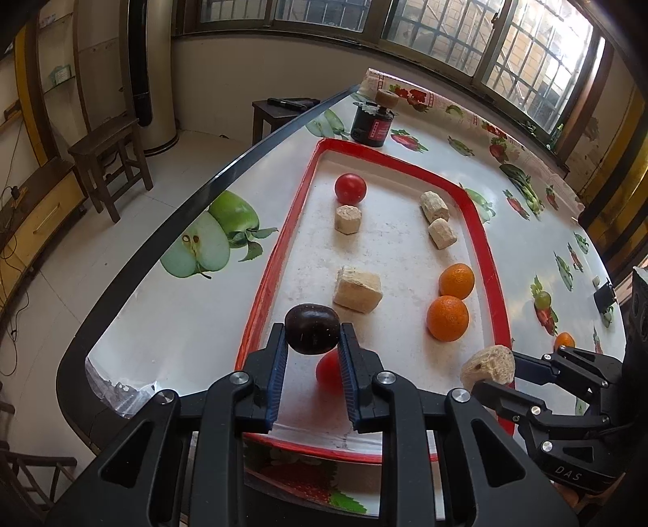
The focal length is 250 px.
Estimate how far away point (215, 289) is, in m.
0.169
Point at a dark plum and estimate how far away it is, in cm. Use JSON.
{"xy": [311, 324], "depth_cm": 11.4}
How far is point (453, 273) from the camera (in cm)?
18.8
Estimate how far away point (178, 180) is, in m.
1.331
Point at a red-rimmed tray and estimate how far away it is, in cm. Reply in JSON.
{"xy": [311, 425], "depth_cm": 13.1}
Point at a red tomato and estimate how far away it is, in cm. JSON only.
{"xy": [349, 185], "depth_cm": 23.0}
